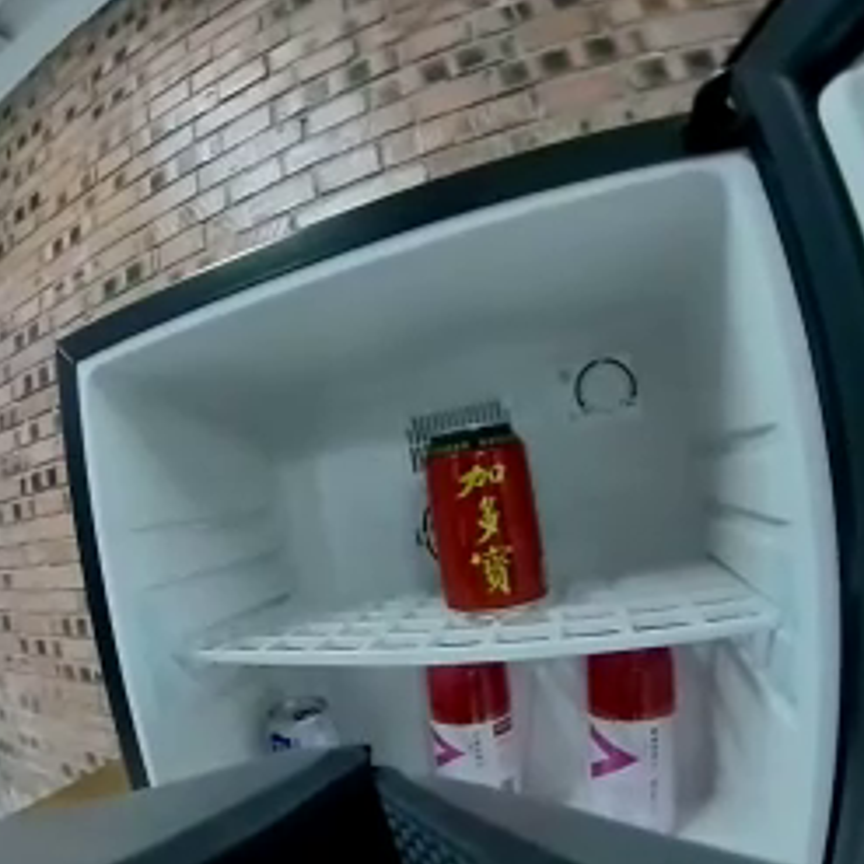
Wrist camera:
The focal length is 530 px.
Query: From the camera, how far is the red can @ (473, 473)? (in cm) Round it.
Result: 30
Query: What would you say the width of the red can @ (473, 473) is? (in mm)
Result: 59
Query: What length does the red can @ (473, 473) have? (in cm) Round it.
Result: 10
